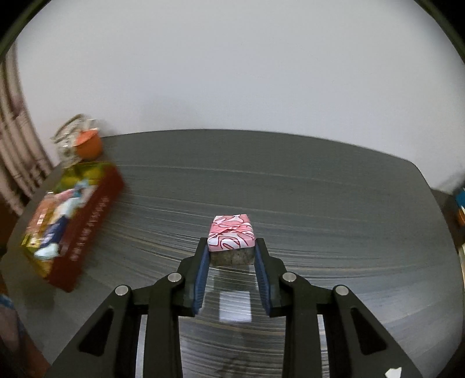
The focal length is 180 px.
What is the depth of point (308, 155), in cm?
32.2
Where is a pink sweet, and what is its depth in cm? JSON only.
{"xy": [230, 231], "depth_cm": 11.6}
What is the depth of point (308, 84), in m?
0.278
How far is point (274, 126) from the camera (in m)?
0.369
